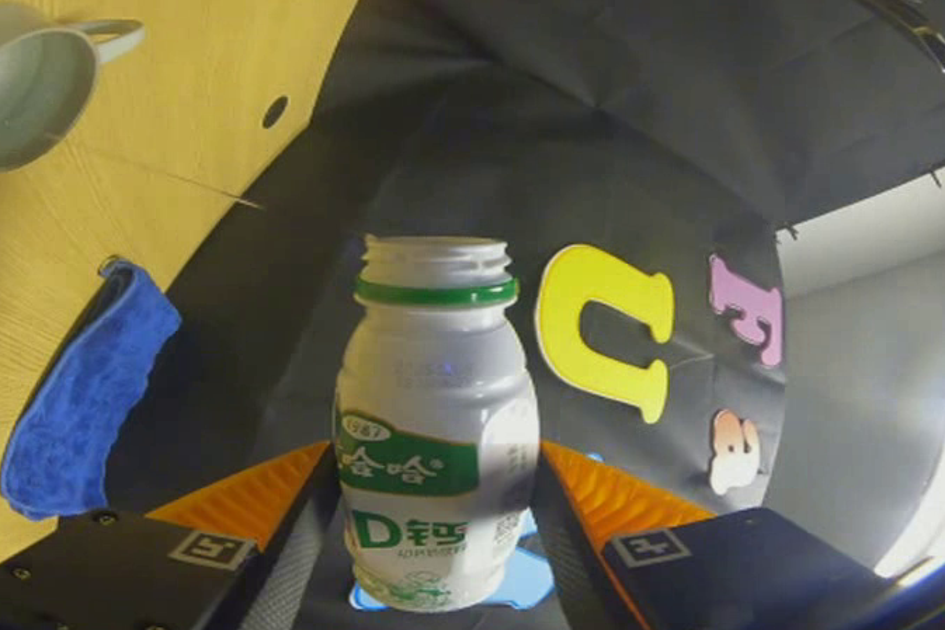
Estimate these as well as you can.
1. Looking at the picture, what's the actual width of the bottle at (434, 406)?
5.6 centimetres.
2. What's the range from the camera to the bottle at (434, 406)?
10.9 centimetres.
